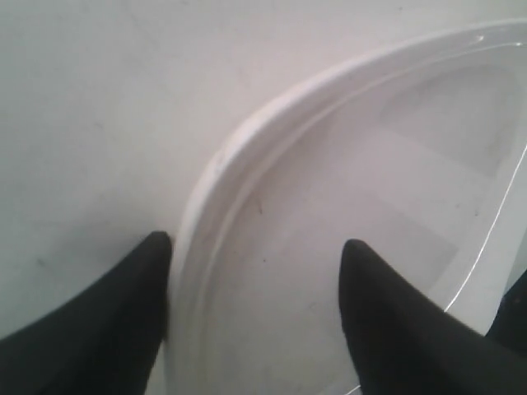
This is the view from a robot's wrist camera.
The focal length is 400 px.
<question>sideways and vertical correction to aim the gripper at the white plate at (394, 151)? [inches]</question>
<answer>2.1 inches to the right, 1.0 inches up</answer>
<question>Looking down the gripper's axis, how far ahead of the tips is the white plate at (394, 151)? [inches]</question>
<answer>approx. 2.2 inches</answer>
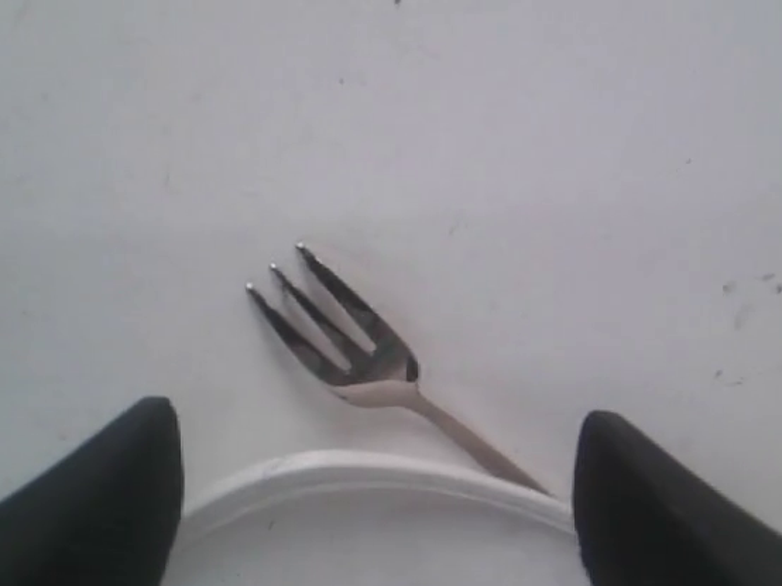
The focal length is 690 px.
<question>sideways and vertical correction to aim the gripper at the white plate at (328, 564)? [inches]</question>
<answer>0.7 inches to the left, 3.1 inches down</answer>
<question>Looking down the gripper's axis, how far ahead of the tips is the white plate at (328, 564)? [inches]</question>
<answer>approx. 2.9 inches</answer>
